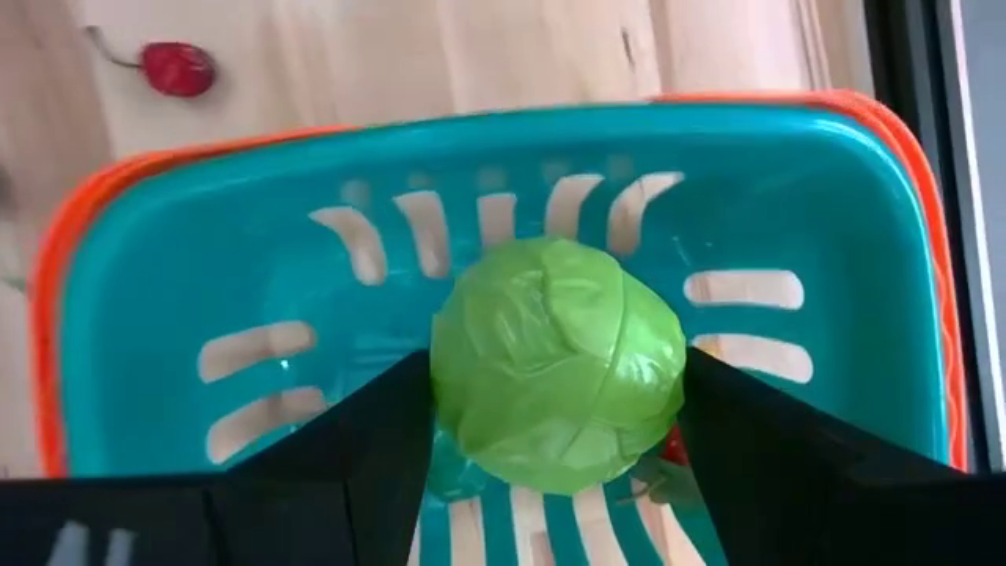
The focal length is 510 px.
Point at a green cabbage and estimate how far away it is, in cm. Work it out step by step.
Pixel: (560, 365)
Opposite edges: (438, 311), (672, 424)
Apparent span = √((672 - 438)² + (424 - 311)²) = 260 px
True span ≈ 4.8 cm
Depth = focal length · true span / apparent span = 510 · 4.8 / 260 = 9.4 cm
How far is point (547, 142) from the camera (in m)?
0.11
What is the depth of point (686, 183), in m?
0.17
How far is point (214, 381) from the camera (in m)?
0.17
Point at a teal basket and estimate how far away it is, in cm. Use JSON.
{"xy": [187, 283], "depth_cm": 13.6}
